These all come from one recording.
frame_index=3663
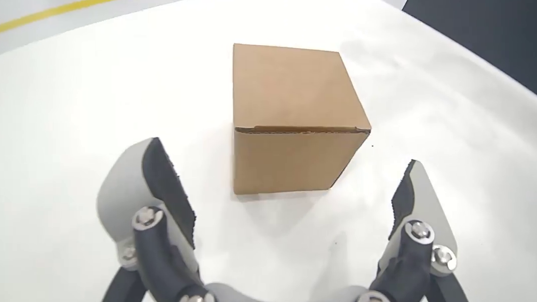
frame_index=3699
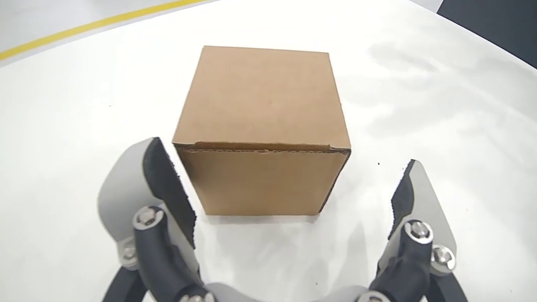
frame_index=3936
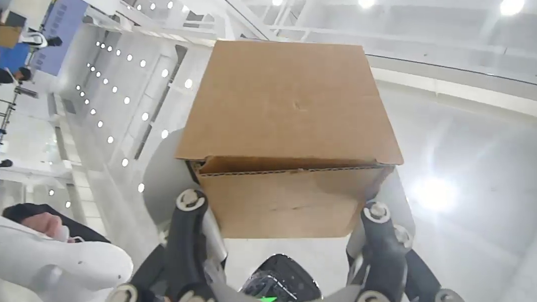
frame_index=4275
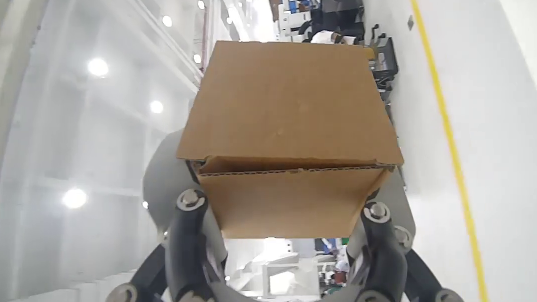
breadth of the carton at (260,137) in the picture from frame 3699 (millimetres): 83
